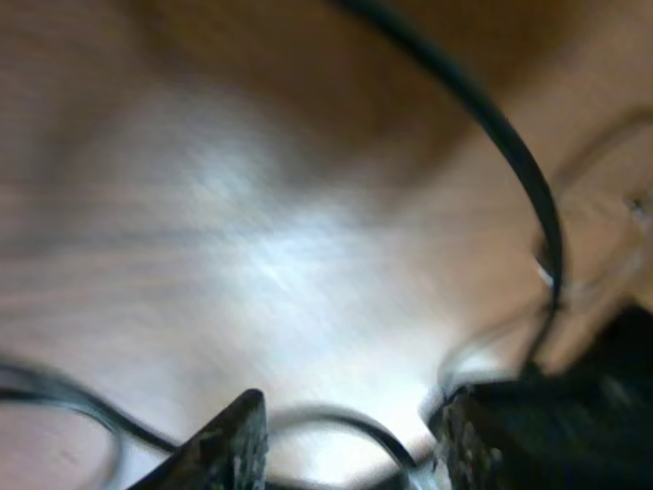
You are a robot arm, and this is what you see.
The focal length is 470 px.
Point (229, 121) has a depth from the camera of 4.6 inches.
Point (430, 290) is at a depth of 9.4 inches.
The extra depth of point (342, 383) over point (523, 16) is 4.2 inches.
